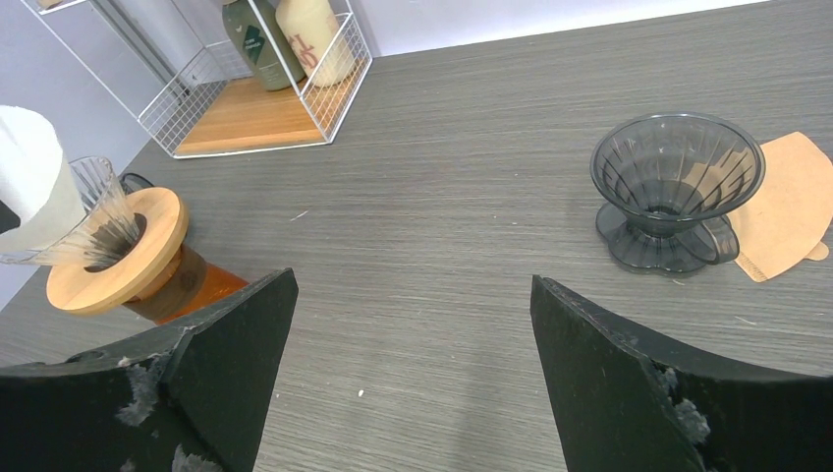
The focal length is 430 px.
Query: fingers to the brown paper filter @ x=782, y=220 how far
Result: 33.8 cm
